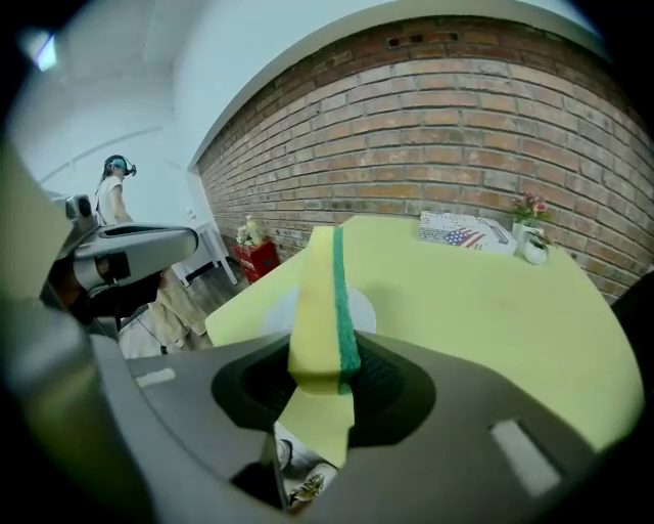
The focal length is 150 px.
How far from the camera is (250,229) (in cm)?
99.2

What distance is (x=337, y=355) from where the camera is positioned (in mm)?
69

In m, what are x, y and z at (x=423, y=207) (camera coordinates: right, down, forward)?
(0.323, -0.166, 0.457)

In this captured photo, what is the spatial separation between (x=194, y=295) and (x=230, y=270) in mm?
654

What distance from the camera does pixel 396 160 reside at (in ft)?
1.424

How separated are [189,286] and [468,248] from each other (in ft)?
8.760

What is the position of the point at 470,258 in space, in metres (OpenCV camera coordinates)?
(0.307, 0.004, 0.261)

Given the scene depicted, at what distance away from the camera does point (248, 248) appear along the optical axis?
1.047 metres

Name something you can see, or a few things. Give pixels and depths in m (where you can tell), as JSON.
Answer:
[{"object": "sponge", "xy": [319, 306], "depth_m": 0.096}, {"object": "plate", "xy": [365, 308]}]

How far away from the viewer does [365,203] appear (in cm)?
57.5

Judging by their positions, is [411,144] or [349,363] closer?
[349,363]

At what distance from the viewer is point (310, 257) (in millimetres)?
125

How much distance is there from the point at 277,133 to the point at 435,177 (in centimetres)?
73.3

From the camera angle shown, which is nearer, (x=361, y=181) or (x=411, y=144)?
(x=411, y=144)

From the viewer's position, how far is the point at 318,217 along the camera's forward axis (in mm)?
750

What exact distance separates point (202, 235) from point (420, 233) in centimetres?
237.7

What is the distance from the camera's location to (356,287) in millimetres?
257

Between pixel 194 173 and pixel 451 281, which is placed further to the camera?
pixel 194 173
